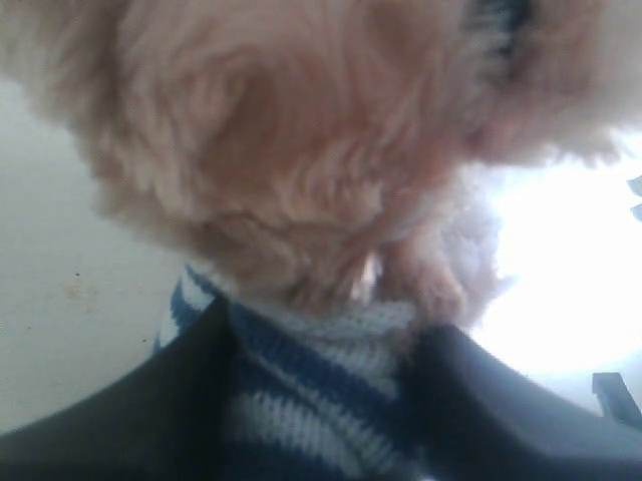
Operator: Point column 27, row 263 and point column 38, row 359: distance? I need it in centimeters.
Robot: roughly 5 centimeters
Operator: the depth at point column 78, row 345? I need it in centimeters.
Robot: roughly 23 centimeters
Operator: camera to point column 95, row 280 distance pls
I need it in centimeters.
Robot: roughly 25 centimeters
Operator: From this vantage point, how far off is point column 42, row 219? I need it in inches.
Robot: roughly 10 inches
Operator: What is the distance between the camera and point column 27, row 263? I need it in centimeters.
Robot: roughly 24 centimeters
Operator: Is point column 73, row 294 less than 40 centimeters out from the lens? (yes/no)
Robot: yes
